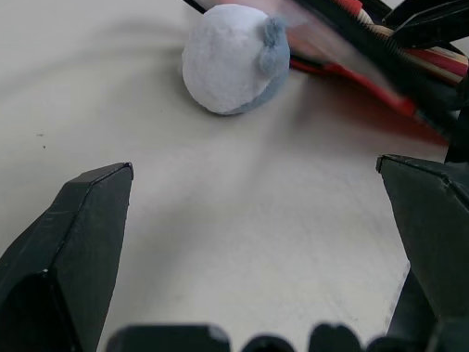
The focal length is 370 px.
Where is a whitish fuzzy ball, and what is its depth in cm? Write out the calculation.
Position in the image: (230, 58)
Endpoints: (235, 4), (235, 114)
Size in pixels = 114 - 4 = 110 px
Actual size ≈ 6.3 cm
Depth = focal length · actual size / size in pixels = 370 · 6.3 / 110 = 21.2 cm
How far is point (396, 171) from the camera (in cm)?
9.5
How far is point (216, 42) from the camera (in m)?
0.197
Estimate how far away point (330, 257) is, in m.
0.185
